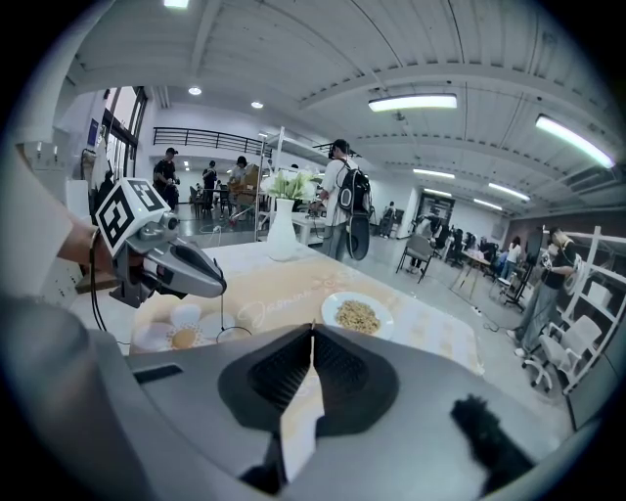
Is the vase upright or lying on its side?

The vase is upright.

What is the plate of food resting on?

It is resting on a table covered with a patterned cloth.

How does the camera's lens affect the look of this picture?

It gives a wide fisheye view, with curved lines and dark corners.

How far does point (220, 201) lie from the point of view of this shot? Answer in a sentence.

Point (220, 201) has a depth from the camera of 3.28m.

